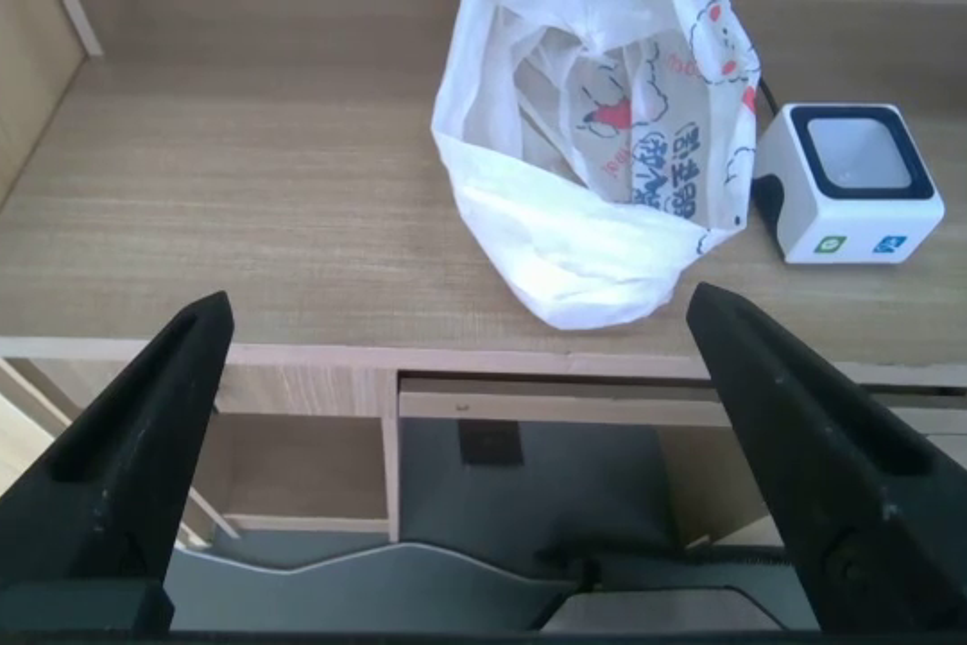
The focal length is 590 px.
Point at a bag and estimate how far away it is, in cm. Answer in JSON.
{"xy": [595, 124], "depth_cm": 52.7}
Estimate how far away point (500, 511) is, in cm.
104.4
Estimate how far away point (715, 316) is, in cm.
12.0
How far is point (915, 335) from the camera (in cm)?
42.1
